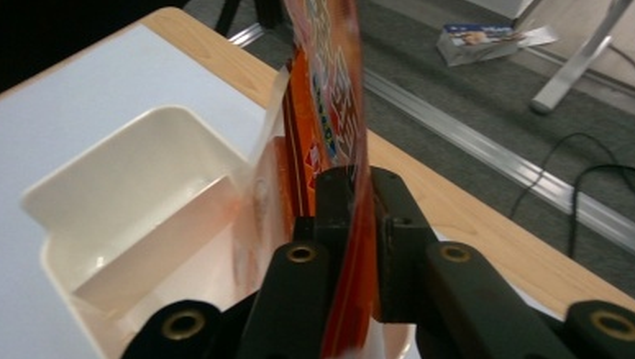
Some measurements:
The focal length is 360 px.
camera-to-bin seen at x=133, y=218 distance: 30.2 cm
measured depth of the spot at pixel x=429, y=61: 133.9 cm
the spot at pixel x=491, y=186 distance to camera: 105.1 cm
the spot at pixel x=570, y=118 distance to camera: 116.3 cm
the spot at pixel x=31, y=202 depth (from camera): 23.4 cm
dist the bin seen at x=133, y=218 to the spot at pixel x=27, y=53: 103.1 cm
the spot at pixel x=27, y=53 or the spot at pixel x=488, y=227 nearer camera: the spot at pixel x=488, y=227
the spot at pixel x=566, y=28 camera distance: 138.1 cm
